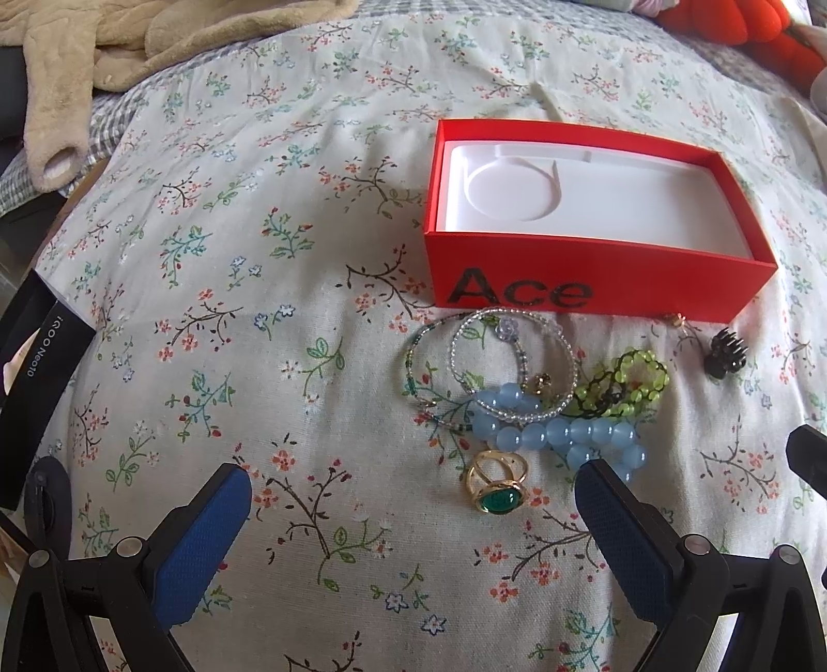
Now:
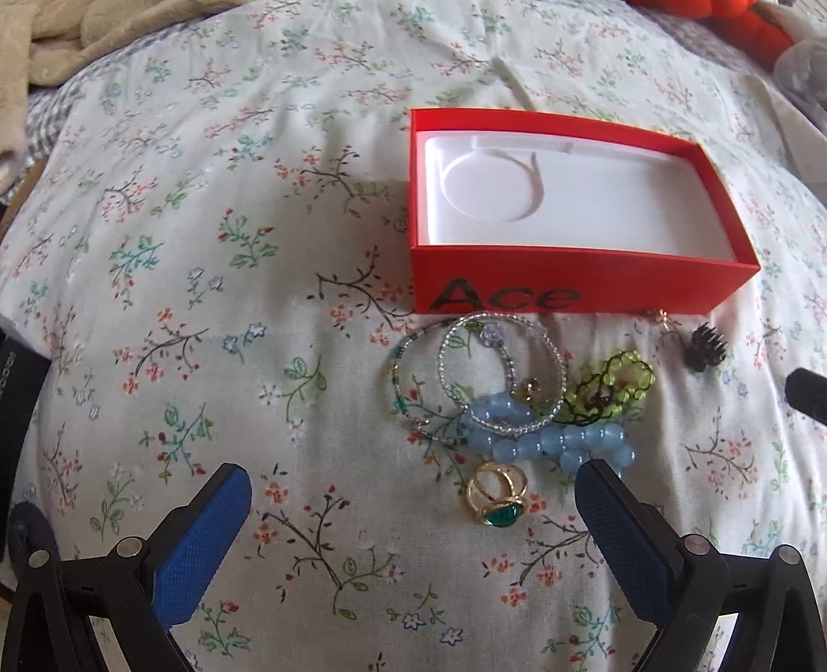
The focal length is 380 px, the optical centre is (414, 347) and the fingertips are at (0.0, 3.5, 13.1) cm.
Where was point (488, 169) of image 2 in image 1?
[510, 176]
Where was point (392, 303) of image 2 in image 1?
[414, 296]
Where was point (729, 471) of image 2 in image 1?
[747, 483]
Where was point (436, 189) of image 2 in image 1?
[460, 192]
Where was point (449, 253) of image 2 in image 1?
[460, 239]
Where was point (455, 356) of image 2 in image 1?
[469, 346]
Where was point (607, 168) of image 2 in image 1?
[625, 176]
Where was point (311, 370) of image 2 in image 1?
[332, 351]
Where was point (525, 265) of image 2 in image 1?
[533, 255]
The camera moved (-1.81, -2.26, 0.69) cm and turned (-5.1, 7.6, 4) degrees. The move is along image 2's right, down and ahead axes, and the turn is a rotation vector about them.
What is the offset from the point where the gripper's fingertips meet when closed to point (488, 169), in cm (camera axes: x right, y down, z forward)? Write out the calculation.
Same point in image 1: (510, 176)
Lens distortion: significant, but it mostly cancels in the depth
Without the rotation = (510, 176) rotated by (5.1, -7.6, -4) degrees = (447, 133)
Shift in x = 447 - 488 = -41 px
Pixels from centre = 447 - 414 = 33 px
Depth = (focal length * move right - pixels from centre * move ahead) / shift = (380 * (-1.81) - 33 * 0.69) / (-41) = (-687.8 - 22.77) / (-41) = -710.57 / (-41) = 17.3 cm
Right of the camera ≈ 3.7 cm
Down from the camera ≈ -8.9 cm
Offset = (right, down, depth) - fingertips = (3.7, -8.9, 17.3) - (0.0, 3.5, 13.1) = (3.7, -12.4, 4.2) cm
Between the fingers? no
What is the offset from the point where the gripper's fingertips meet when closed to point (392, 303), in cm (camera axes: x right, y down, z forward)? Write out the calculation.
Same point in image 1: (414, 296)
Lens distortion: small
Without the rotation = (414, 296) rotated by (5.1, -7.6, -4) degrees = (358, 262)
Shift in y = 262 - 303 = -41 px
Pixels from centre = 262 - 347 = -85 px
Depth = (focal length * move down - pixels from centre * move ahead) / shift = (380 * (-2.26) - (-85) * 0.69) / (-41) = (-858.8 - (-58.65)) / (-41) = -800.15 / (-41) = 19.5 cm
Right of the camera = (x - centre x) * depth / focal length = (392 - 414) * 19.5 / 380 = -1.1 cm
Down from the camera = (y - centre y) * depth / focal length = (303 - 347) * 19.5 / 380 = -2.3 cm
Offset = (right, down, depth) - fingertips = (-1.1, -2.3, 19.5) - (0.0, 3.5, 13.1) = (-1.1, -5.8, 6.4) cm
Between the fingers? no
